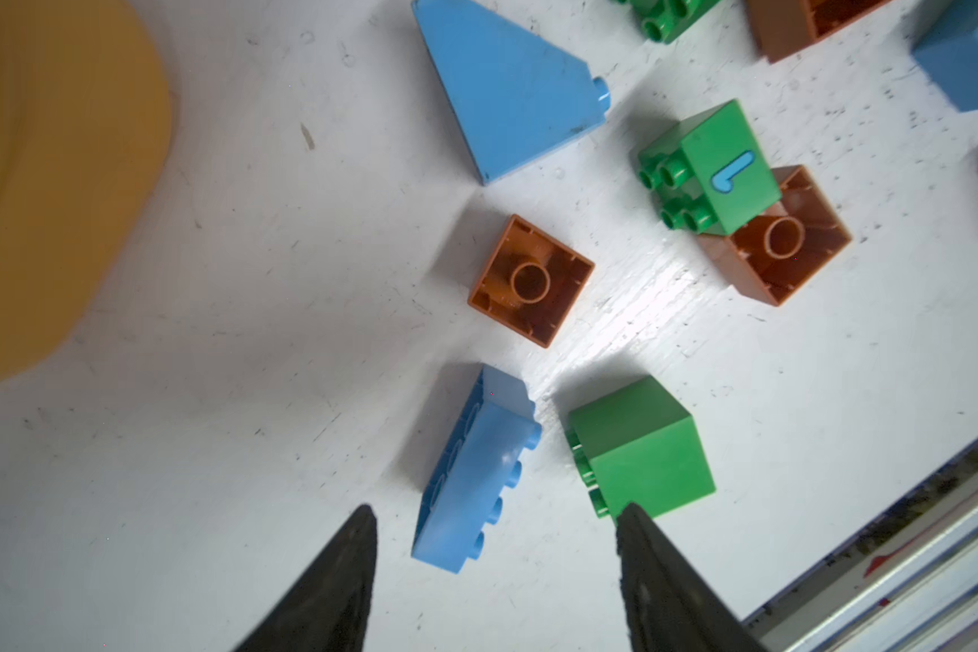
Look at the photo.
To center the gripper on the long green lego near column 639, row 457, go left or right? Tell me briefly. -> Should be right.
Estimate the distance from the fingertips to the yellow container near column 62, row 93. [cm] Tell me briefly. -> Approximately 14 centimeters.
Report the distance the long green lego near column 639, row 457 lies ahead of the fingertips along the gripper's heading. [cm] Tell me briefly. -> Around 3 centimeters to go.
